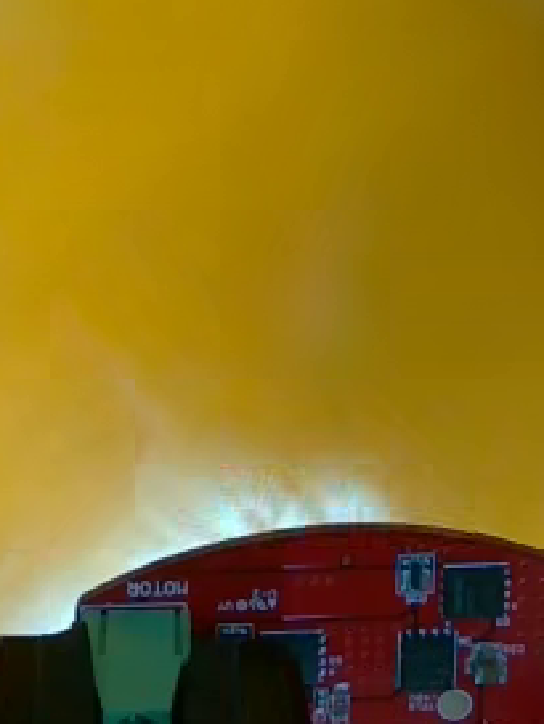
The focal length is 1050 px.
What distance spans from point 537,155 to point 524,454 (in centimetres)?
6.7

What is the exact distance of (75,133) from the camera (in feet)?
0.597

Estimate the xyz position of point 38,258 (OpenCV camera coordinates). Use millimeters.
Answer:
(-44, -19, 192)

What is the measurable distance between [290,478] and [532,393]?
5.3cm

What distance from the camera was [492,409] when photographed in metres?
0.227

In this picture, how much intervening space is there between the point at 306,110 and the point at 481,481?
0.093 m

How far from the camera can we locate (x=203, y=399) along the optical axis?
213 mm

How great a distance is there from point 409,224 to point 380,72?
31 mm

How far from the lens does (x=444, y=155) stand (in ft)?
0.649

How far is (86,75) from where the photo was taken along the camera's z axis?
6.98 inches

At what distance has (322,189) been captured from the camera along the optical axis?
0.644 ft

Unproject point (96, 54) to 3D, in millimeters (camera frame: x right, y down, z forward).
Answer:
(-30, -54, 176)

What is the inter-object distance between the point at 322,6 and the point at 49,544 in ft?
0.403

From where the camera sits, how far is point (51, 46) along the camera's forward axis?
17.4cm

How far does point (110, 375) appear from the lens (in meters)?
0.207

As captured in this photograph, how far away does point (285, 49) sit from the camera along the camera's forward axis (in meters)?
0.182

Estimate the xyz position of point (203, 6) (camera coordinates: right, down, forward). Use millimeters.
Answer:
(-12, -62, 175)

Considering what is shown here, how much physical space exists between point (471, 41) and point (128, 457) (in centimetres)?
10.5
